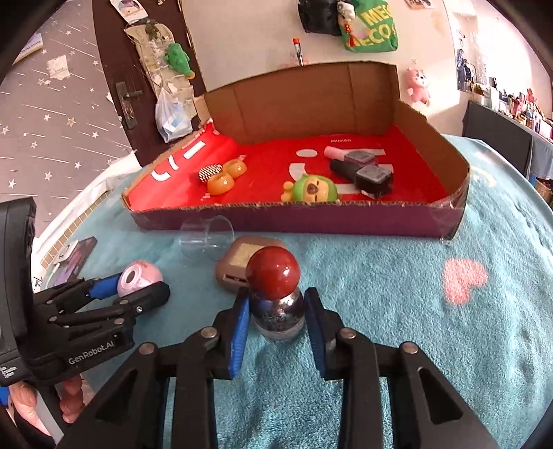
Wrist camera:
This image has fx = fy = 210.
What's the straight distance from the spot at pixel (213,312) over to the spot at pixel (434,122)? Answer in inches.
63.3 inches

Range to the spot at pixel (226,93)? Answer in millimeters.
328 millimeters

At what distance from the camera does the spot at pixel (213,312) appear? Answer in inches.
5.7 inches

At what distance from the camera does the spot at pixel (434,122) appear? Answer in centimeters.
95.8 centimeters

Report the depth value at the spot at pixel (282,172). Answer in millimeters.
269 millimeters

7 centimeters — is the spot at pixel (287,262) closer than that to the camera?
No

